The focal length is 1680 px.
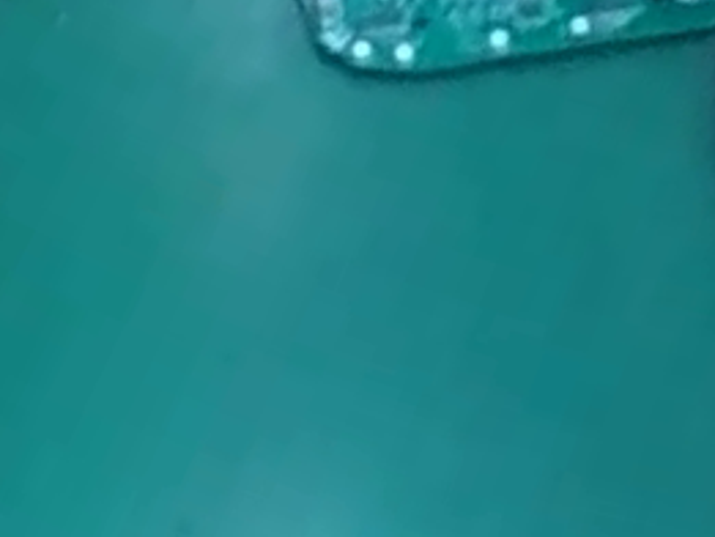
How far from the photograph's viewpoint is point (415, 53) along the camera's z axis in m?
0.327

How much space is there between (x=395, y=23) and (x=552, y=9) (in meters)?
0.032

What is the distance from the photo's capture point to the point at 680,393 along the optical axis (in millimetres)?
350

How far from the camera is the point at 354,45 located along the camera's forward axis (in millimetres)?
320

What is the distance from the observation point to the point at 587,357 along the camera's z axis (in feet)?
1.169

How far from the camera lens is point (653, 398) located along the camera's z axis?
35.4cm

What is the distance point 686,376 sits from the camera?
1.141 feet

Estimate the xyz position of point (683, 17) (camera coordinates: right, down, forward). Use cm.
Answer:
(6.6, -5.1, 33.5)

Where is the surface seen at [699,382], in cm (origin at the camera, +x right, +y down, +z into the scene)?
(7.1, 2.3, 34.7)

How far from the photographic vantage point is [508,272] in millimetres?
350

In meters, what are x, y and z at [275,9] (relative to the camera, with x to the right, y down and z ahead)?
(-0.017, -0.053, 0.341)

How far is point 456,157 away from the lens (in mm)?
338

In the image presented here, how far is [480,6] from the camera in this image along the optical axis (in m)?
0.332
